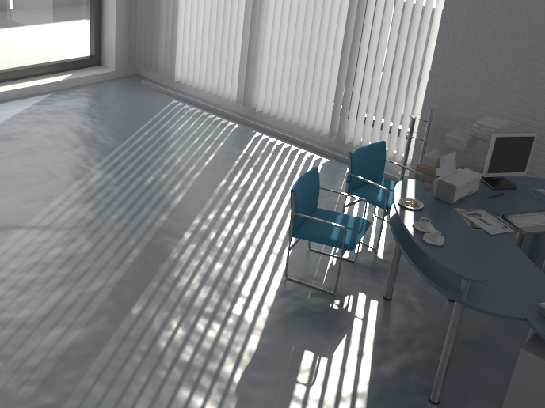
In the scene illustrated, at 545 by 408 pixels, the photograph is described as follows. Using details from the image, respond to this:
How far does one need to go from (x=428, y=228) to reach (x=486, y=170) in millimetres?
1204

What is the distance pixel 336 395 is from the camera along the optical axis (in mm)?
4079

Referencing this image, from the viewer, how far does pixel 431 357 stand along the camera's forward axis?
4496 millimetres

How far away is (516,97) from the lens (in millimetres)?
5989

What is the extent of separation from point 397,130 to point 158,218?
2.66 m

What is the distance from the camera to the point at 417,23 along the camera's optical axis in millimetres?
6517

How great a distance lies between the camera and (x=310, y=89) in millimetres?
7525

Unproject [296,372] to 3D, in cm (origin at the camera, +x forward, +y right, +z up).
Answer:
(423, 14, -100)

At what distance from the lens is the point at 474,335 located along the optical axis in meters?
4.76

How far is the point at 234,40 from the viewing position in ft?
25.6

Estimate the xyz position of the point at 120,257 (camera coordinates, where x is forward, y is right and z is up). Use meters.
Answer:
(5.16, -1.11, -0.39)

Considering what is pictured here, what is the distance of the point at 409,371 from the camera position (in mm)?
4348

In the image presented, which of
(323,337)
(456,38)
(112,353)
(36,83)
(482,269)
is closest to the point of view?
(482,269)

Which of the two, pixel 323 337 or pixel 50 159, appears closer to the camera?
pixel 323 337

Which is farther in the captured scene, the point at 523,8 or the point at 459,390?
the point at 523,8

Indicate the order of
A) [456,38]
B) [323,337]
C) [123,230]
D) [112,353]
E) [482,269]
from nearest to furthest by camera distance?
[482,269]
[112,353]
[323,337]
[123,230]
[456,38]

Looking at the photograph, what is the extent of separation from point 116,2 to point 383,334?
5757 mm

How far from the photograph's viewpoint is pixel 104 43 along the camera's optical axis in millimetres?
8890

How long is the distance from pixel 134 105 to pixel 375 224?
3.48 m

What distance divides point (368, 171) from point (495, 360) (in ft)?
6.37

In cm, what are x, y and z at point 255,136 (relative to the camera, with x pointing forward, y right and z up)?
(767, -19, 74)

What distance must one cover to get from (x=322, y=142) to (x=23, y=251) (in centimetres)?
362

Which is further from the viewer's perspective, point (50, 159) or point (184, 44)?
point (184, 44)
